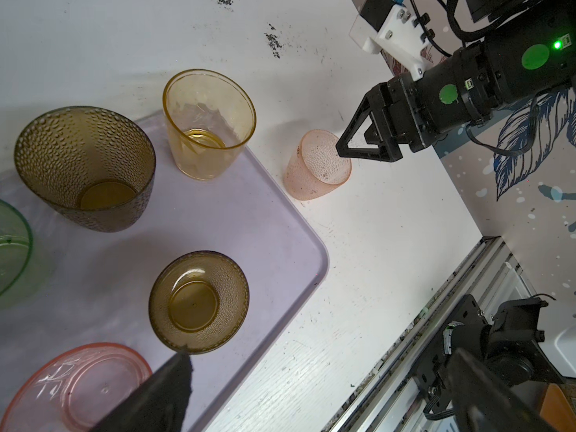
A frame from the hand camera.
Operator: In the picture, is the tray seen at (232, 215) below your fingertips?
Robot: No.
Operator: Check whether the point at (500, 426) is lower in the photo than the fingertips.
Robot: Yes.
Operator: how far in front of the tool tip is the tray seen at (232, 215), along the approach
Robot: 22.9 cm more.
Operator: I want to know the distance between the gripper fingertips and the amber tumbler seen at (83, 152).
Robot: 26.0 cm in a straight line.
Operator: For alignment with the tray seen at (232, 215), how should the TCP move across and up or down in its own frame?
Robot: Go 10.2 cm left and 6.1 cm down.
